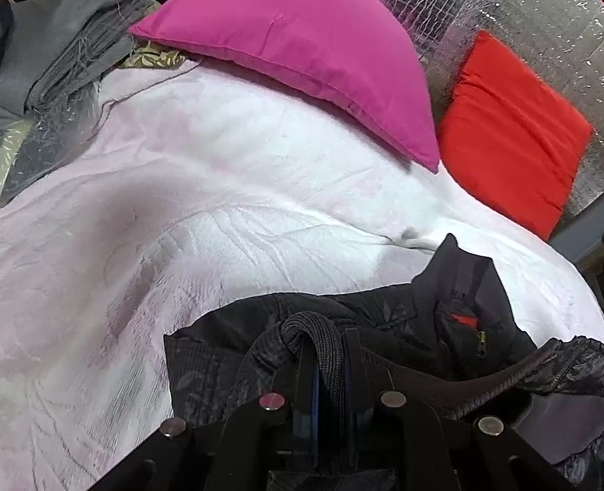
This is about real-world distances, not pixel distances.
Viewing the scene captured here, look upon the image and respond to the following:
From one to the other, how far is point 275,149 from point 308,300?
0.606ft

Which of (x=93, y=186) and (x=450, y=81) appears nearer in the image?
(x=93, y=186)

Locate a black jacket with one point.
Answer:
(430, 316)

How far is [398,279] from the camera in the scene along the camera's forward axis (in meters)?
0.329

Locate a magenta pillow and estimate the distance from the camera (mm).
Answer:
[296, 42], 275 mm

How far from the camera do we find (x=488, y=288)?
319 mm

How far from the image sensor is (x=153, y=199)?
29.3 cm

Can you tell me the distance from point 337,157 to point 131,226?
23.1cm

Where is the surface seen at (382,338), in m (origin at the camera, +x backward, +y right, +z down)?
(-0.247, 0.066, 0.077)

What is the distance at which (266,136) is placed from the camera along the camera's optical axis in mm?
340

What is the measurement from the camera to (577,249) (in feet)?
2.505

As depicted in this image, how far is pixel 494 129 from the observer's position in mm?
512

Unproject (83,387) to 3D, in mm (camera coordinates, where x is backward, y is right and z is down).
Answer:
(-168, -157, 98)

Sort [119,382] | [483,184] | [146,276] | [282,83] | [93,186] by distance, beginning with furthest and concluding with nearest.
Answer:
[483,184] → [282,83] → [93,186] → [146,276] → [119,382]

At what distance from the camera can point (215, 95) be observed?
326mm

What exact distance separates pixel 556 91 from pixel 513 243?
0.425 metres

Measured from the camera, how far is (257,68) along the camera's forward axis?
11.90 inches

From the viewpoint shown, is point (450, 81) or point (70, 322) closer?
point (70, 322)

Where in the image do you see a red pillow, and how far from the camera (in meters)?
(508, 135), 0.511 meters

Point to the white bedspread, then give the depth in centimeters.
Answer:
[172, 238], 26.7 centimeters

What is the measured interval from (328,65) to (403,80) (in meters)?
0.092
